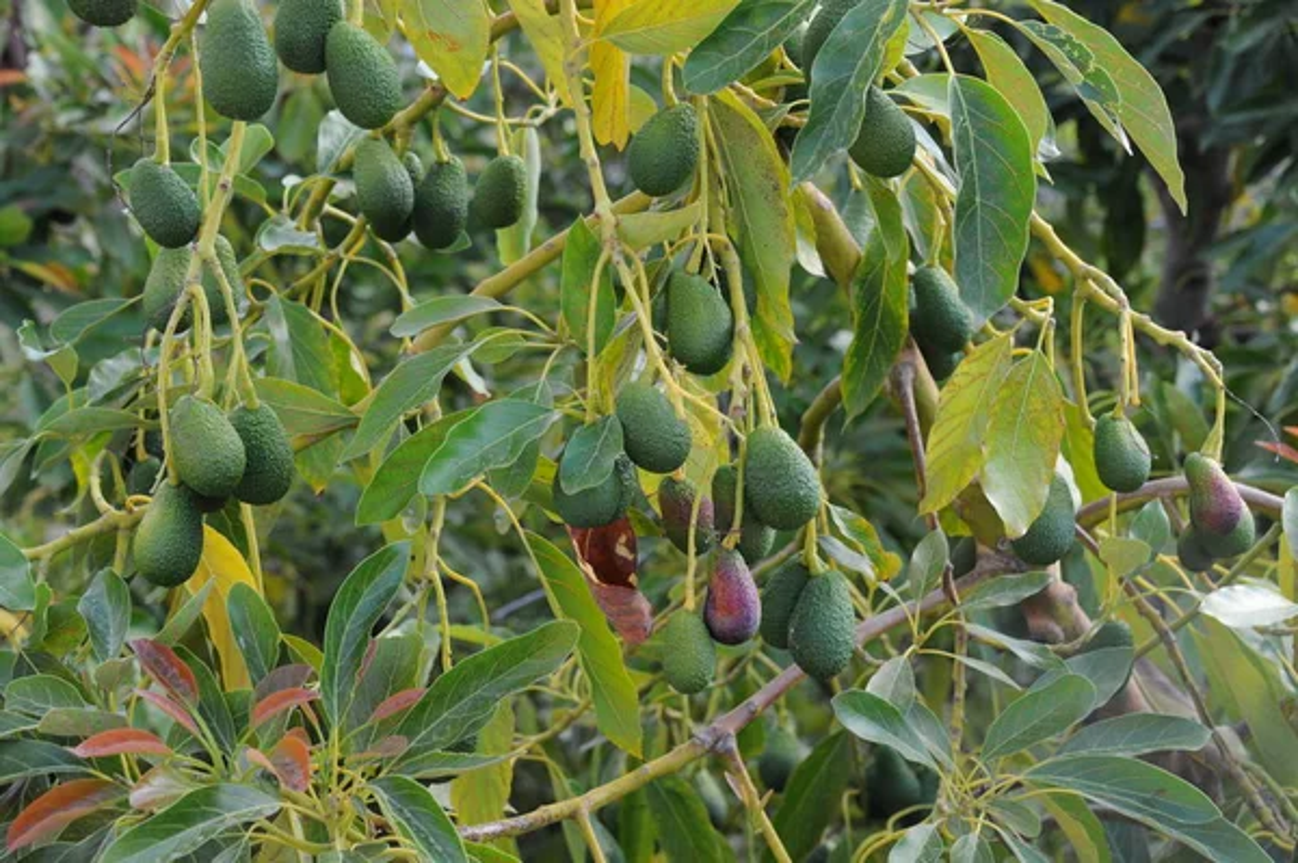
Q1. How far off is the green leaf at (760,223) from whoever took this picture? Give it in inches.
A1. 99.3 in.

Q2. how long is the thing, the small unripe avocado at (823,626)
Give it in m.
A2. 0.095 m.

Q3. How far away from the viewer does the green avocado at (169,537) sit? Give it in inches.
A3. 92.4 in.

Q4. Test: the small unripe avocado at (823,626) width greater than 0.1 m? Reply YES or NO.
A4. NO.

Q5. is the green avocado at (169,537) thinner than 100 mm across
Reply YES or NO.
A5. YES.

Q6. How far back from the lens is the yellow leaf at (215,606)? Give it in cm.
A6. 270.2 cm.

